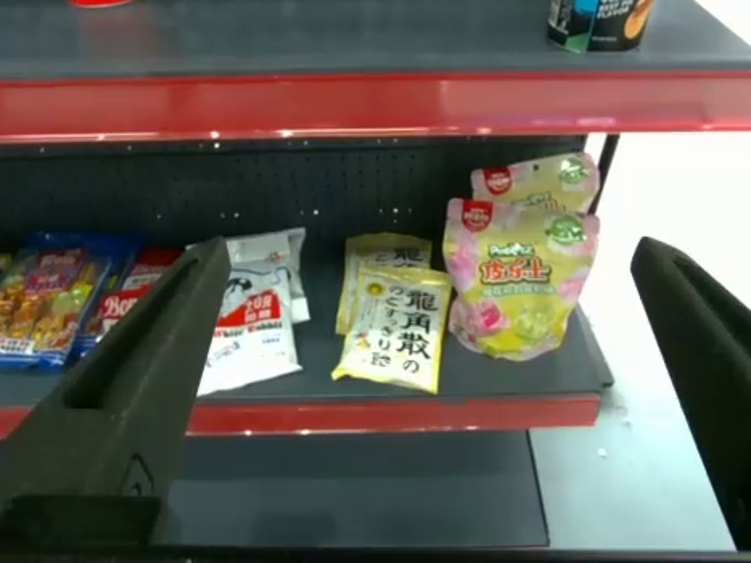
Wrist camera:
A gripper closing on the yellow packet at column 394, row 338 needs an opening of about 0.114 m.
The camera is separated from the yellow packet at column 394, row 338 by 0.675 m.
